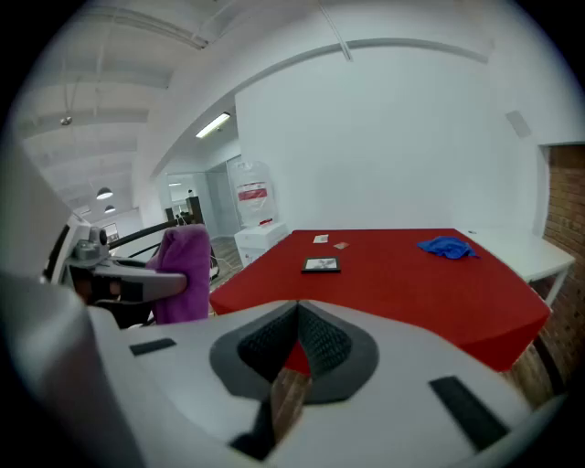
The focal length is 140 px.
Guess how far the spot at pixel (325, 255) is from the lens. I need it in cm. From the viewpoint of this photo, the spot at pixel (325, 255) is 65.5 centimeters away.
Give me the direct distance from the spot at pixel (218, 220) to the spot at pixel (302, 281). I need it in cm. The spot at pixel (218, 220) and the spot at pixel (302, 281) sit about 503.1 centimeters from each other.
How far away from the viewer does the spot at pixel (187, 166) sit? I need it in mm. The z-distance from the camera to the spot at pixel (187, 166) is 3675 millimeters.
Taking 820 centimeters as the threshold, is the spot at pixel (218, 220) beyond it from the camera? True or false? false
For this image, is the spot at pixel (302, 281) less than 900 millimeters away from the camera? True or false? true
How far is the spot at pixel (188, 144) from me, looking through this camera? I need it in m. In camera coordinates, the spot at pixel (188, 144) has a depth of 3.255 meters.
